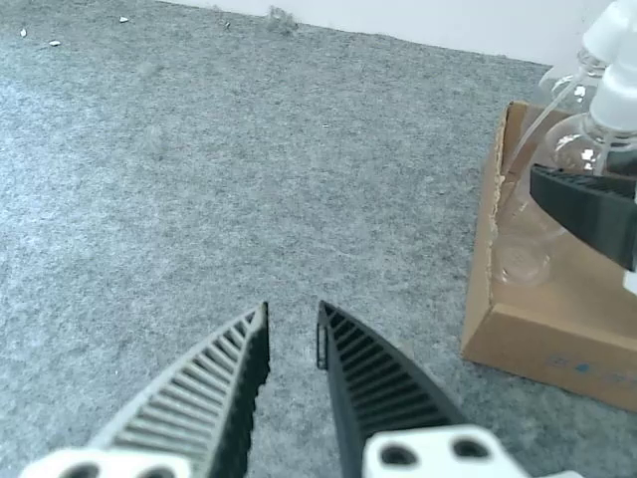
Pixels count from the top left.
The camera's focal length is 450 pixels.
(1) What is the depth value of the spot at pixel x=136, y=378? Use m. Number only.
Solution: 0.237
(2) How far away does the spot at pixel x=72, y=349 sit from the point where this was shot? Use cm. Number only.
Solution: 24.6
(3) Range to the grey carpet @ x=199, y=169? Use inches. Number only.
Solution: 12.9
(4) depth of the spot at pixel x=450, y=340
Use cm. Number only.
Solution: 25.5
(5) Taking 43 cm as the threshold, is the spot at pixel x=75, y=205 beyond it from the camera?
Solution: no
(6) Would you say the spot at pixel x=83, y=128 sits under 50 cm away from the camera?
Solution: yes
